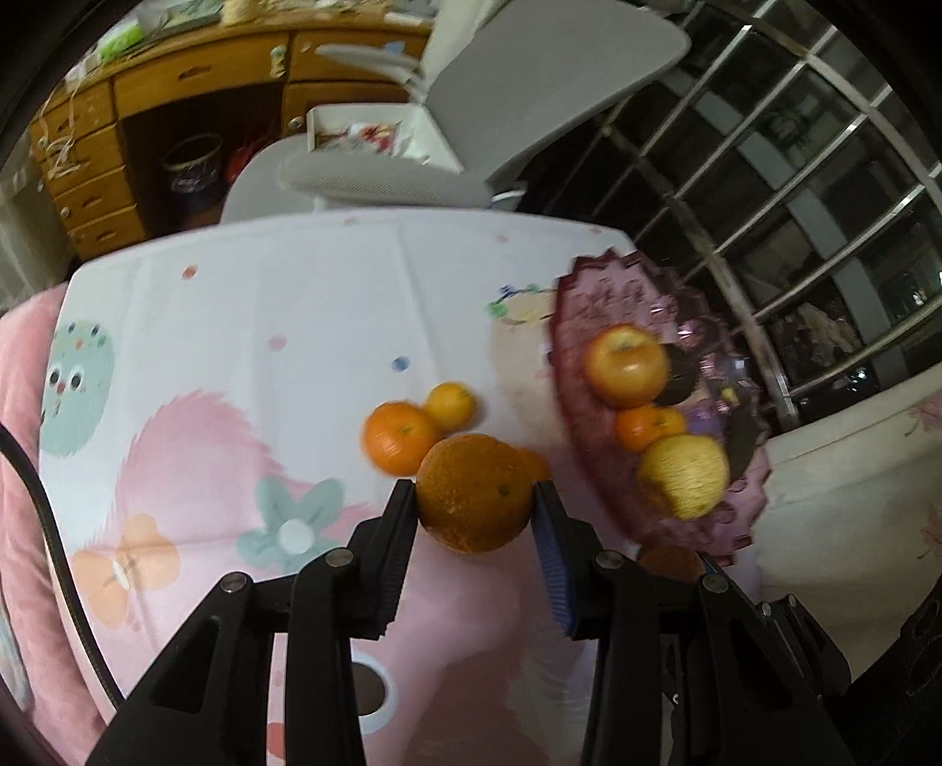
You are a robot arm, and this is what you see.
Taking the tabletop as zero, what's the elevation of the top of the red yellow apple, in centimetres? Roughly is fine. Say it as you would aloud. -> Eight centimetres
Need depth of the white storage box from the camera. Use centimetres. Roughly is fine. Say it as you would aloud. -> Sixty-one centimetres
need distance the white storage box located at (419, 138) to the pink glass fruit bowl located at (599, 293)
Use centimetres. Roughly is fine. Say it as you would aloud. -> Sixty centimetres
